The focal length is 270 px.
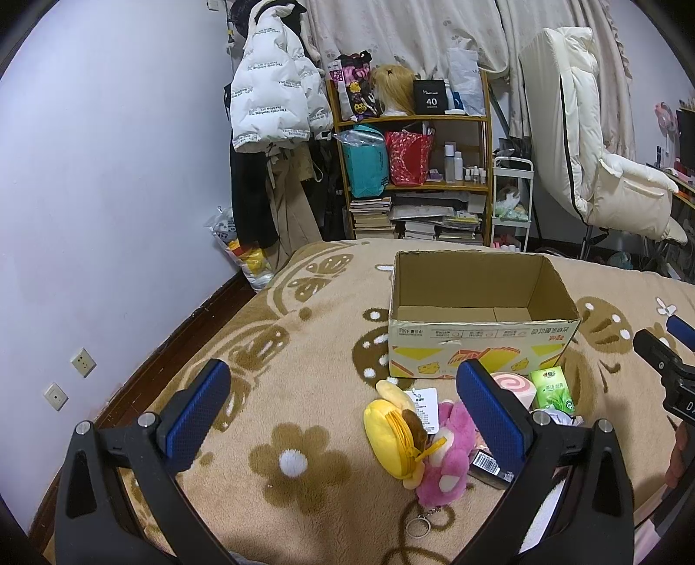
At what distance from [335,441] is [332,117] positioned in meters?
1.160

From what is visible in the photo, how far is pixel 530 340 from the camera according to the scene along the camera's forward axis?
0.253 m

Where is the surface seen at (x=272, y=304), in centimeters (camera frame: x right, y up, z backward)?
(-14.6, -4.1, -53.7)

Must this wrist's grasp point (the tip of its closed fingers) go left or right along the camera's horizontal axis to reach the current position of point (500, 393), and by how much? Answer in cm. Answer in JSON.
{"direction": "right", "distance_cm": 5.4}

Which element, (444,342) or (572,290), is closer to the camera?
(444,342)

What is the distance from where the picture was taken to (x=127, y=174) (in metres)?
0.736

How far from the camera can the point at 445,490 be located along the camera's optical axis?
16.9cm

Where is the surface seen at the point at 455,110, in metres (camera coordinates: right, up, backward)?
(0.468, 0.728, -0.881)

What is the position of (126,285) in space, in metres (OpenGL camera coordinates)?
(-0.871, -0.008, -0.815)

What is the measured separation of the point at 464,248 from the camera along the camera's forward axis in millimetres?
612

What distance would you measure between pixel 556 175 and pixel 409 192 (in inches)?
27.07

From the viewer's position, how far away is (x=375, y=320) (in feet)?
1.419

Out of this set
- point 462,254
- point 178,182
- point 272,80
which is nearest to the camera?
point 462,254

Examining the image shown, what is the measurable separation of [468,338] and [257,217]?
1.056 meters

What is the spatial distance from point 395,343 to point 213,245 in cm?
118.1

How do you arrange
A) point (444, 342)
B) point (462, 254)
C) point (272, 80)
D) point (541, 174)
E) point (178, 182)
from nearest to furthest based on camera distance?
point (444, 342)
point (462, 254)
point (272, 80)
point (541, 174)
point (178, 182)

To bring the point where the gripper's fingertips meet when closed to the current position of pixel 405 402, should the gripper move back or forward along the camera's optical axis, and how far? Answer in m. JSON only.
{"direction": "forward", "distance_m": 0.096}

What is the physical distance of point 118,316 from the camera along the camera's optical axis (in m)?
0.786

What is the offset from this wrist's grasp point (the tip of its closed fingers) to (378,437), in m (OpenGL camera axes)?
(0.031, -0.105, -0.083)

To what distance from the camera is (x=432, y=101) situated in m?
0.892

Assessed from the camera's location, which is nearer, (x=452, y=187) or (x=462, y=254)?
(x=462, y=254)

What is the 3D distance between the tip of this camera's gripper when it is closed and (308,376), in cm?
25.5

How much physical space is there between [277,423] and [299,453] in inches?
2.13

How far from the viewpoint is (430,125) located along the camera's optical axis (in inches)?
39.78

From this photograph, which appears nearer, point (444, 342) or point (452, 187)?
point (444, 342)

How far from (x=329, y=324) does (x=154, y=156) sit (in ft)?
3.445

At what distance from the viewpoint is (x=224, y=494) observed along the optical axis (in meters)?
0.215
